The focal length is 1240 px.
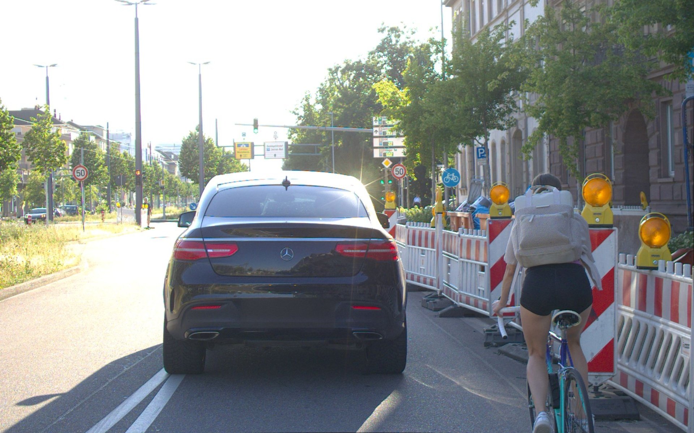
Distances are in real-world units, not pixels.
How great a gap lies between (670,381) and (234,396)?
3318 millimetres

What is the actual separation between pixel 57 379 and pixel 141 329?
3931mm

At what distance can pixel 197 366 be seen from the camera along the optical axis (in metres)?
9.86

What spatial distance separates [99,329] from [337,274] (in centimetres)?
563

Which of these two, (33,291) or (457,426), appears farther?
(33,291)

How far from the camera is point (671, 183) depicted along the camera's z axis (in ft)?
103

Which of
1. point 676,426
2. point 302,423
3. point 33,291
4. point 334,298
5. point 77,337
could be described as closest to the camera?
point 676,426

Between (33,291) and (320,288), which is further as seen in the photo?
(33,291)

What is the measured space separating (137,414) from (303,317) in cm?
142

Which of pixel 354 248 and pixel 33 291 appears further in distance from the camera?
pixel 33 291

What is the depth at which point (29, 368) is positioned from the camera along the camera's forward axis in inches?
435

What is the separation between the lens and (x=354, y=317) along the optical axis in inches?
367

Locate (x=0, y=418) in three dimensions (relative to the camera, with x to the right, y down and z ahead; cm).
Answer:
(-236, 140, 849)

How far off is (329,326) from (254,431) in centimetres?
136

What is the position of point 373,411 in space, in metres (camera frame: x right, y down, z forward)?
(0.21, 1.42, 8.86)

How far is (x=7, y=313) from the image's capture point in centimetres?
1614

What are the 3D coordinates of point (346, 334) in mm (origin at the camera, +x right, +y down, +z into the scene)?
(11, 912, 9255)

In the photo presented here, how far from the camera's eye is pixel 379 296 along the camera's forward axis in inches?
369

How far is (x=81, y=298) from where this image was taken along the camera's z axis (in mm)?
18377

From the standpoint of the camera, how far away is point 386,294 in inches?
367

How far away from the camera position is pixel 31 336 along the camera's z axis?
13.4 metres

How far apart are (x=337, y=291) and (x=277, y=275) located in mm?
467

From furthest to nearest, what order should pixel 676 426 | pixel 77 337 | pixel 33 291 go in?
1. pixel 33 291
2. pixel 77 337
3. pixel 676 426
